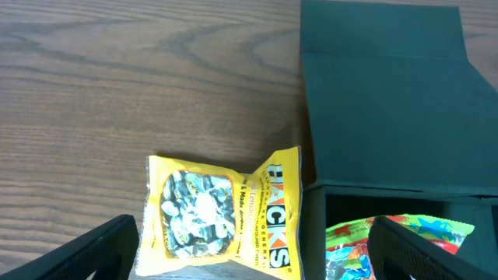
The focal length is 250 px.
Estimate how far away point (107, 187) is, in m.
0.267
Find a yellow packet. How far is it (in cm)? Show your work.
Position in the image: (222, 213)
Endpoints: (144, 213), (299, 213)
Apparent span = 299 - 144 = 155 px
Actual span ~ 14.9 cm
Depth = focal length * actual span / apparent span = 250 * 14.9 / 155 = 24.0 cm
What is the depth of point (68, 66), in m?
0.303
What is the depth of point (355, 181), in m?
0.186
